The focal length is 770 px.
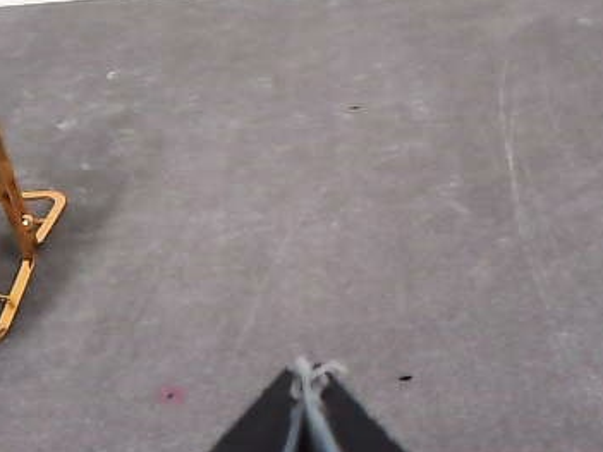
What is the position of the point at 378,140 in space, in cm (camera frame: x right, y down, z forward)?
(4.5, -5.0, 45.4)

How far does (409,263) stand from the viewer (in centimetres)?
35.1

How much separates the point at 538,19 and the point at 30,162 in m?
0.389

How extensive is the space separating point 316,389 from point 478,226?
0.882ft

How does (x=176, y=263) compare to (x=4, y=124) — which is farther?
(x=4, y=124)

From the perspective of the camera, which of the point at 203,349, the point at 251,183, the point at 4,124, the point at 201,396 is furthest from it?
the point at 4,124

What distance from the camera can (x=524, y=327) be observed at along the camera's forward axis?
0.310 m

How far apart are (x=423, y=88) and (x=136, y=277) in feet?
0.804

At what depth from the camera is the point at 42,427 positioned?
0.937 ft

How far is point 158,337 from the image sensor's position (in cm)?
32.2

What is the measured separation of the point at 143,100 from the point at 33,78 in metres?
0.102

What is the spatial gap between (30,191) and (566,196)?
11.26 inches

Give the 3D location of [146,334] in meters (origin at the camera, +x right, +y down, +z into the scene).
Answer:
(-0.065, 0.045, 0.324)

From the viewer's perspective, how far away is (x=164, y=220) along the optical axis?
396 mm

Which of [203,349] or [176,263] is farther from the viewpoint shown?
[176,263]

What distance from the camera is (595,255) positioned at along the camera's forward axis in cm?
34.6

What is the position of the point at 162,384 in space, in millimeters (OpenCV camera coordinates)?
(-54, 61, 299)

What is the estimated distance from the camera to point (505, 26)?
1.943 feet

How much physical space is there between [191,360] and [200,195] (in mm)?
127

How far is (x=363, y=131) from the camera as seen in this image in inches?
18.27

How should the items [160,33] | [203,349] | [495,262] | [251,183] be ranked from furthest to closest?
[160,33] → [251,183] → [495,262] → [203,349]

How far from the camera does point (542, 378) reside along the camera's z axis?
286mm

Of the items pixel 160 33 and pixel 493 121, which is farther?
pixel 160 33
